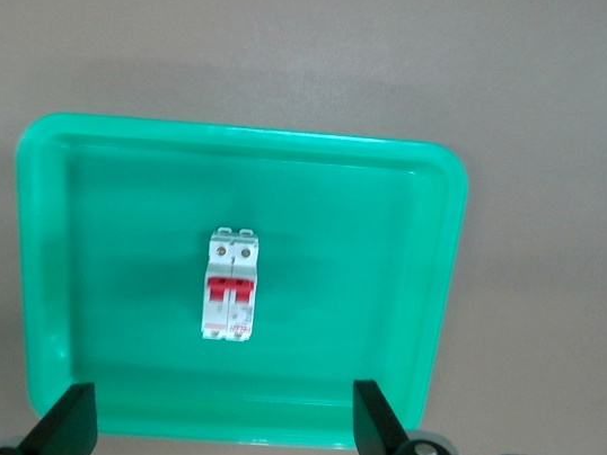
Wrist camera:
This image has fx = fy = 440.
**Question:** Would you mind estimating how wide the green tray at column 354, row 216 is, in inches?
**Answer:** 13.1 inches or so.

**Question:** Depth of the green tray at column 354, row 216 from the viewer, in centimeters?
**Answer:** The camera is 35.3 centimeters from the green tray at column 354, row 216.

